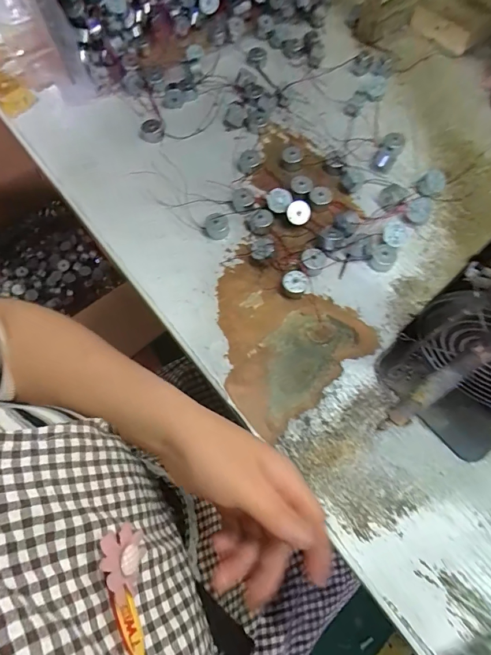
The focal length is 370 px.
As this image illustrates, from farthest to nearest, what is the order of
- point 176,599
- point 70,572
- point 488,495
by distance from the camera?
point 488,495 > point 176,599 > point 70,572

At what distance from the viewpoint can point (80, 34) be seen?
0.437m

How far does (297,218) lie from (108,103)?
293 mm

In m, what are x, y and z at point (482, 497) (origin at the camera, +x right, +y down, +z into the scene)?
(0.183, 0.131, 0.283)

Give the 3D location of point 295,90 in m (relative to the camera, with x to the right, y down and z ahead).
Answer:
(0.061, -0.291, 0.450)

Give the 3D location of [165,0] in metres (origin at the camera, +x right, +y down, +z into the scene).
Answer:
(-0.108, -0.440, 0.493)

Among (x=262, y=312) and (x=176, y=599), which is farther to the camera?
(x=262, y=312)

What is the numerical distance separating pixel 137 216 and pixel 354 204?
23.6cm

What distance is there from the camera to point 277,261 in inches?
14.11

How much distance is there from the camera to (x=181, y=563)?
24.9 cm

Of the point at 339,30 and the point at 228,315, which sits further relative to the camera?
the point at 339,30

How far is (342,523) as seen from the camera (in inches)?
10.86

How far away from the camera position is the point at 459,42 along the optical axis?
478mm

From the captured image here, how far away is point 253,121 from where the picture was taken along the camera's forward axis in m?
0.431

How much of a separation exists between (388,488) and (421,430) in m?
0.055

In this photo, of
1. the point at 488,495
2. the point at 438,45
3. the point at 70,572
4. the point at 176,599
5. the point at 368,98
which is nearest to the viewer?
the point at 70,572

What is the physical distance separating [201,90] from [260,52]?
0.095 metres

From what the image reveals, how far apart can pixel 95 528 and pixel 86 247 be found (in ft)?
2.290

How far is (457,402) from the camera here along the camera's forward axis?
0.308 m

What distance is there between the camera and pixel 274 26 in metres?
0.489

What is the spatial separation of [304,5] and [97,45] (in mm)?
275

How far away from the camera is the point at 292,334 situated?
33.8cm

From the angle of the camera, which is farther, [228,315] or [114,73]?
[114,73]
